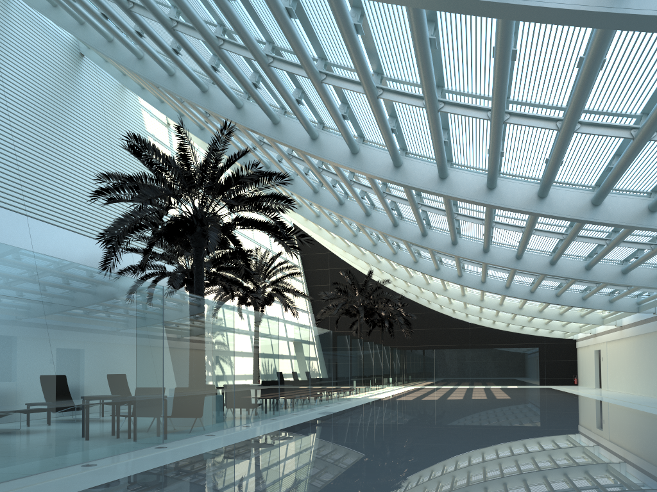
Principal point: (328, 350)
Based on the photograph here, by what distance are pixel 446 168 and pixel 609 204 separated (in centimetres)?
304

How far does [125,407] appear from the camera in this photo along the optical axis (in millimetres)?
8311

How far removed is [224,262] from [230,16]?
11446 mm

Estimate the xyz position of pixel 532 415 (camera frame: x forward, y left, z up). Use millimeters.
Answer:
(14907, -5429, -1748)

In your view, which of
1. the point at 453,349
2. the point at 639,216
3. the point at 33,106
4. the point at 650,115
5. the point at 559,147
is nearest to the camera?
the point at 650,115

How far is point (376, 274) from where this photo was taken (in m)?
36.1

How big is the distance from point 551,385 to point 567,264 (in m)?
24.6

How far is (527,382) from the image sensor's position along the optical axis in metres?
38.5

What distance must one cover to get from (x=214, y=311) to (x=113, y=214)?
11.3 m

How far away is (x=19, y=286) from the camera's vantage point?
6420 millimetres

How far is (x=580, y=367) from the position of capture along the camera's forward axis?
3778 centimetres

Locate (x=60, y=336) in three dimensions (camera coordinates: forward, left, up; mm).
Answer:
(7041, 3372, 168)

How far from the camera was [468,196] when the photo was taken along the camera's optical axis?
10.9m

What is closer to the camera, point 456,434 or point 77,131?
point 456,434

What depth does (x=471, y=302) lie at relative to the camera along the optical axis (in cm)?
2857

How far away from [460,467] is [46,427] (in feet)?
16.8

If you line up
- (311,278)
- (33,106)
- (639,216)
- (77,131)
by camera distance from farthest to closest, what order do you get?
(311,278)
(77,131)
(33,106)
(639,216)

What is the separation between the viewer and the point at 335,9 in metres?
6.35

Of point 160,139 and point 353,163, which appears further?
point 160,139

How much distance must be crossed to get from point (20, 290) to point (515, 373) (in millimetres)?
36338

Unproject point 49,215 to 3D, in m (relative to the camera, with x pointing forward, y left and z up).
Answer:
(16.82, 8.40, 4.05)

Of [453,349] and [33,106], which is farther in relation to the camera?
[453,349]

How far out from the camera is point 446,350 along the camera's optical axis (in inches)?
1574
